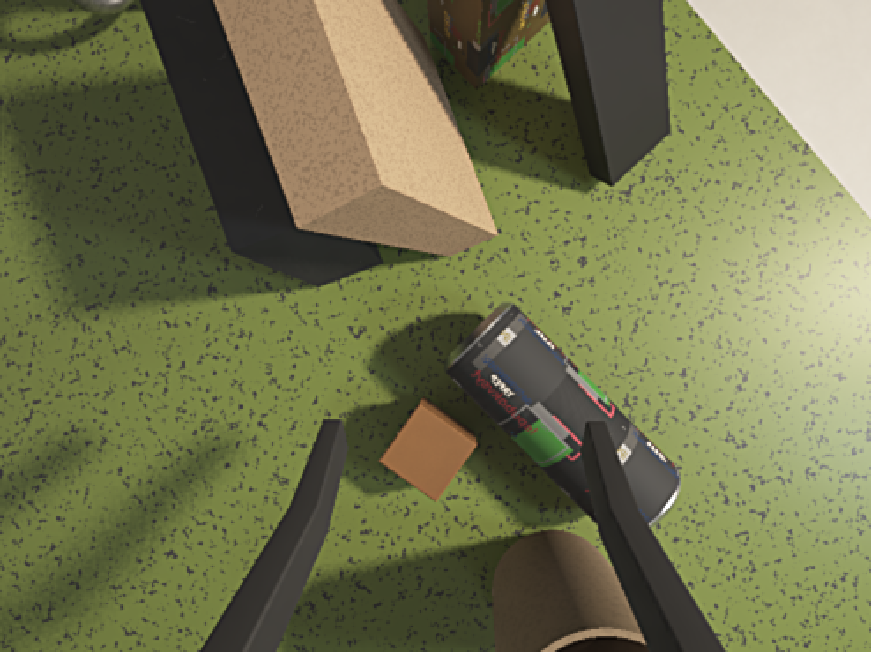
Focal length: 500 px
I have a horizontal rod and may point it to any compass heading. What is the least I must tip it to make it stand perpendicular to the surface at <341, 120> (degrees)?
72 deg.
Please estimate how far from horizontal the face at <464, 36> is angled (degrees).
90 deg.
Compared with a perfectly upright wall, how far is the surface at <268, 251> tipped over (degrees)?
0 deg.
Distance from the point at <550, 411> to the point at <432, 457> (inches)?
2.6 in.
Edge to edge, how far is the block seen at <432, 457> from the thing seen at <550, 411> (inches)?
0.6 in.
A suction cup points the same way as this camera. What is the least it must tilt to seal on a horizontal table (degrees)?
3 deg.
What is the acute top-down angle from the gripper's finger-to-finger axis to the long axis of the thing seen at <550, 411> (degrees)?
45 deg.
